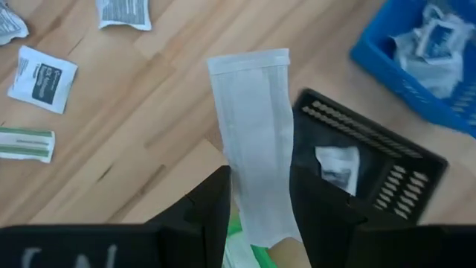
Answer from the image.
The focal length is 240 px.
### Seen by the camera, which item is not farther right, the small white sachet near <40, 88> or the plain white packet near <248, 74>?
The small white sachet.

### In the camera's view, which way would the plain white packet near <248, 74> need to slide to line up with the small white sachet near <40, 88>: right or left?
Left.

